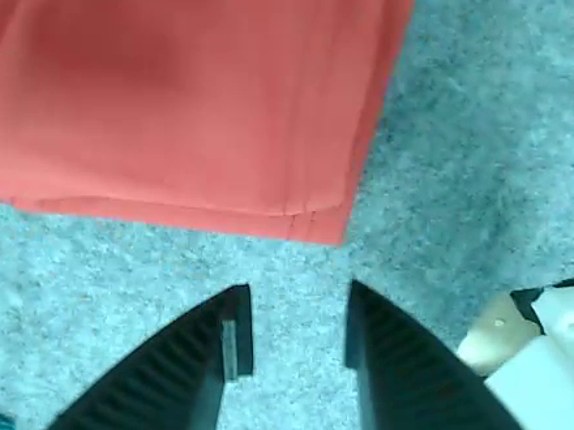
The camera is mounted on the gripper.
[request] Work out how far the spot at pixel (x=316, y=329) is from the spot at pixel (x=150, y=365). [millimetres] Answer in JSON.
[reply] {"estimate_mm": 117}
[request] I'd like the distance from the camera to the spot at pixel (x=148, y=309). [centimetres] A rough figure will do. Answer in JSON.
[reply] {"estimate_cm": 20}
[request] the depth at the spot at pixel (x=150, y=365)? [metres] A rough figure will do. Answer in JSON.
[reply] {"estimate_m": 0.10}
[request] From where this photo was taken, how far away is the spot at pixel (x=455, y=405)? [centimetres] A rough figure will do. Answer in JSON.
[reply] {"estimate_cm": 9}
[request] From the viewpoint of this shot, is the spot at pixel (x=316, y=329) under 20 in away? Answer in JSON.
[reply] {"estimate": true}
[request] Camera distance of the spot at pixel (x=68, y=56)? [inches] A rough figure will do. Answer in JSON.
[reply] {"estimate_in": 6}
